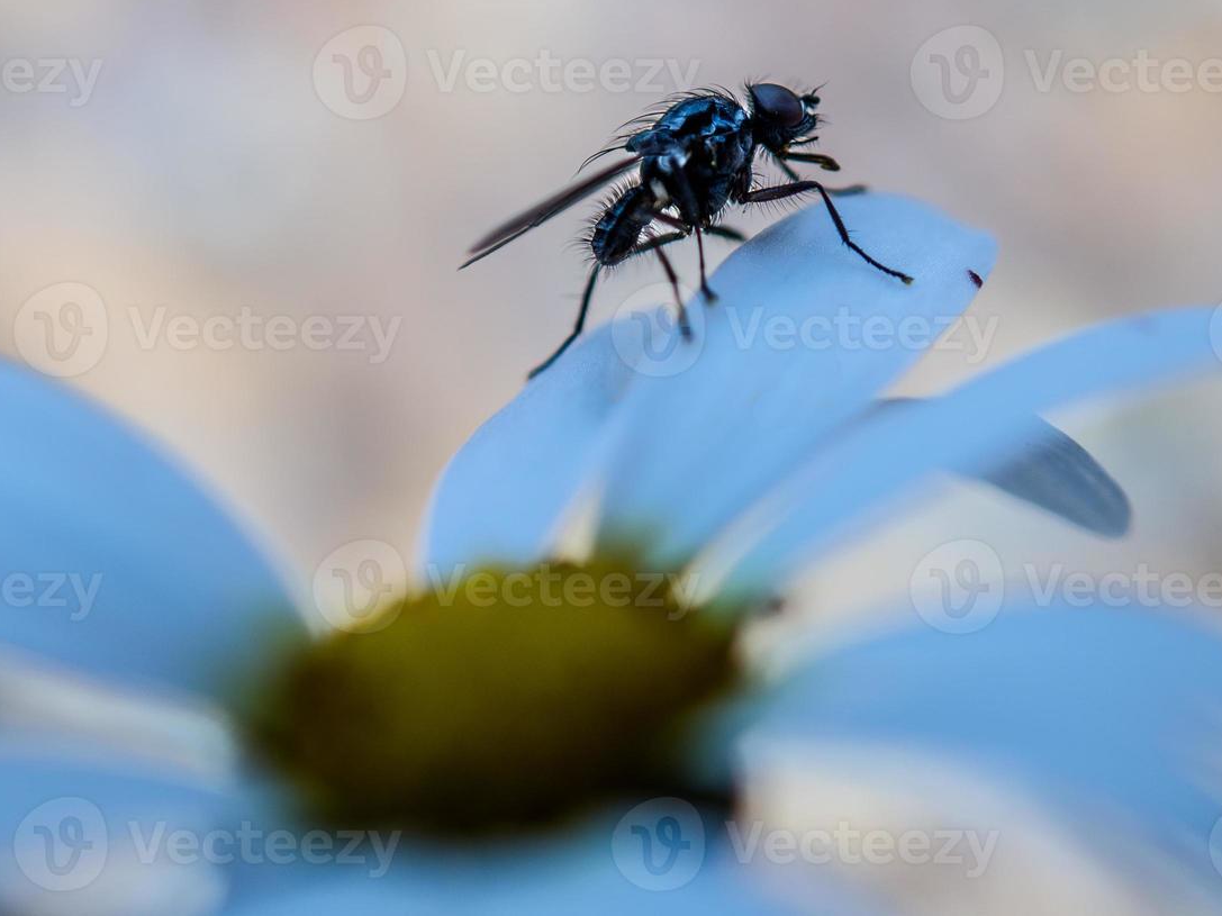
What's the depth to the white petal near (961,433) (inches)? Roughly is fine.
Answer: Somewhere near 2 in.
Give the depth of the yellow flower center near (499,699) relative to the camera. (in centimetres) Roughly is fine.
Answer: 5 cm or so.
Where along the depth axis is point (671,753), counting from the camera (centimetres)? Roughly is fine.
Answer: The camera is 5 cm from point (671,753).
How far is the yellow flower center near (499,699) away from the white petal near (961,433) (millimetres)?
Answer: approx 11 mm
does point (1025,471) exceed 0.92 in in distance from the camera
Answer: Yes
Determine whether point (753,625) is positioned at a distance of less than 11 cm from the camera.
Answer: Yes
